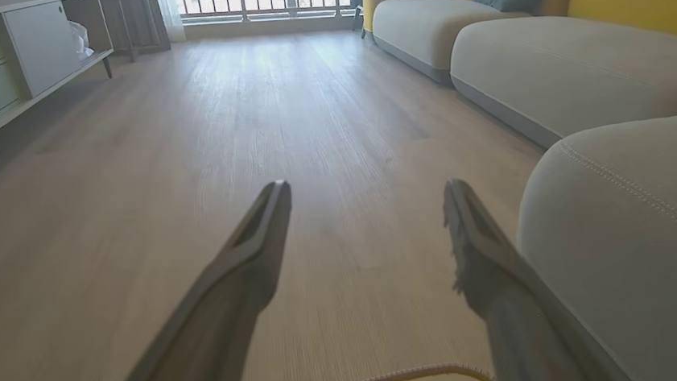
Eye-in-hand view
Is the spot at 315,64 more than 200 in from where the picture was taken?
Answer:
no
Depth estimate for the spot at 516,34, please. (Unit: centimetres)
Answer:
128.0 cm
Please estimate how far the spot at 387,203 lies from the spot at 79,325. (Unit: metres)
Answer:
0.700 m
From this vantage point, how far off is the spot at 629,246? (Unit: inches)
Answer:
18.4 in
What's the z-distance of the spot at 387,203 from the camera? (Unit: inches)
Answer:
42.0 in
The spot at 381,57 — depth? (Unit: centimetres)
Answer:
237.8 cm
